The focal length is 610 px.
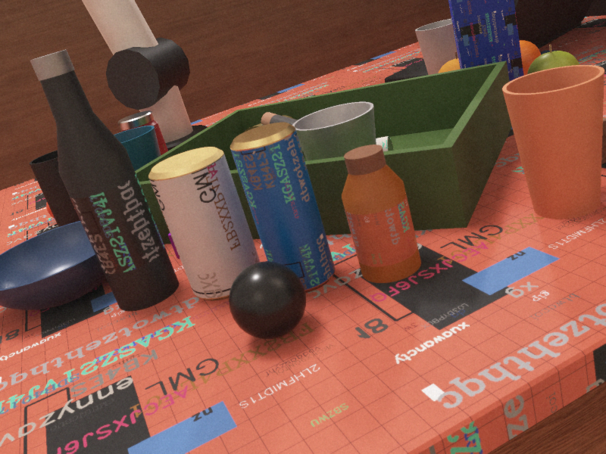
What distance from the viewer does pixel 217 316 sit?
50.9cm

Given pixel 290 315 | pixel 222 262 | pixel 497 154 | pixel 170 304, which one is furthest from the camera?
pixel 497 154

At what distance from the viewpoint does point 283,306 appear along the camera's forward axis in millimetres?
425

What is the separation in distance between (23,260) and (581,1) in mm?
1041

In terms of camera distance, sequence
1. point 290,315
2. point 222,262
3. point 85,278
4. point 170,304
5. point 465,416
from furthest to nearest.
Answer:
point 85,278 > point 170,304 > point 222,262 > point 290,315 > point 465,416

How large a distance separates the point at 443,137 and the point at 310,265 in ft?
1.18

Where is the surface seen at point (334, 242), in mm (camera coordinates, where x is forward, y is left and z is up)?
(580, -30, -15)

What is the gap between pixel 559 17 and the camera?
1092 mm

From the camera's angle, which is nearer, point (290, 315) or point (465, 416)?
point (465, 416)

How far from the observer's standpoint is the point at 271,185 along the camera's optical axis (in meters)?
0.46

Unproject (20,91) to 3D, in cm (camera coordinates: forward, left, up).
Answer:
(123.2, 56.8, 27.4)

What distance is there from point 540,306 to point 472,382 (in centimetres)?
8.4

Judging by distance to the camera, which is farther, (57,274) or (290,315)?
(57,274)

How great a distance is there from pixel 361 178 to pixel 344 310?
0.329ft

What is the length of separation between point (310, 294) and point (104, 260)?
191 mm

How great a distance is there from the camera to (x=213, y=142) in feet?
2.84

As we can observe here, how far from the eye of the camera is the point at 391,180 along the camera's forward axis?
462 mm

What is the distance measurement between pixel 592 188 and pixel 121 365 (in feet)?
1.31

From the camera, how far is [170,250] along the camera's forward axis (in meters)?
0.68

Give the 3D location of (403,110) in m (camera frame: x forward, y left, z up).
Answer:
(0.816, -0.134, 0.156)

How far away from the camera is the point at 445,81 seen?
775 millimetres

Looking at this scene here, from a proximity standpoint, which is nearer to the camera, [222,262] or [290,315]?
[290,315]

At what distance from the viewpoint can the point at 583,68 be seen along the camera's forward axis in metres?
0.49
